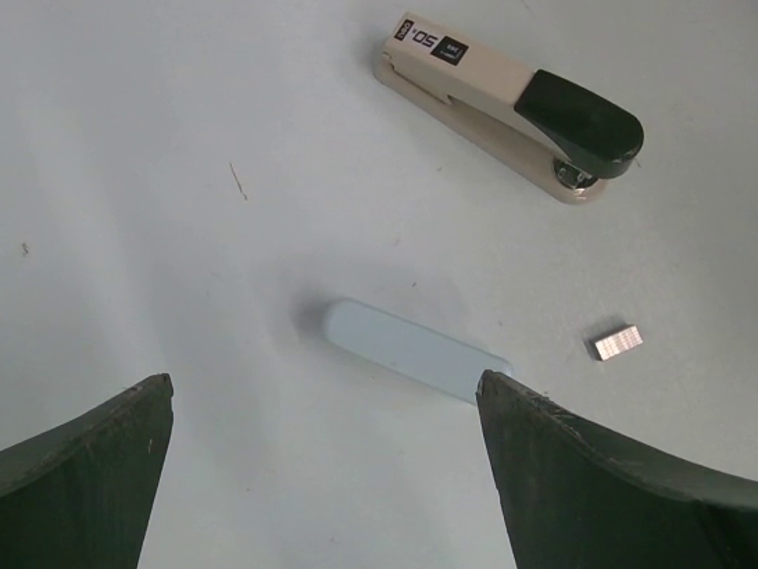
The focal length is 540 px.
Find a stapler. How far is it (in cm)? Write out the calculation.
Position in the image: (568, 139)
Endpoints: (389, 37), (623, 173)
Size in pixels = sqrt((623 - 389)^2 + (173 - 37)^2) = 271 px
Real size: about 14.4 cm
Distance = focal length * real size / size in pixels = 540 * 14.4 / 271 = 28.7 cm
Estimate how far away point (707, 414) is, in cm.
31.7
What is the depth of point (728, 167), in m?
0.319
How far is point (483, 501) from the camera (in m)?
0.320
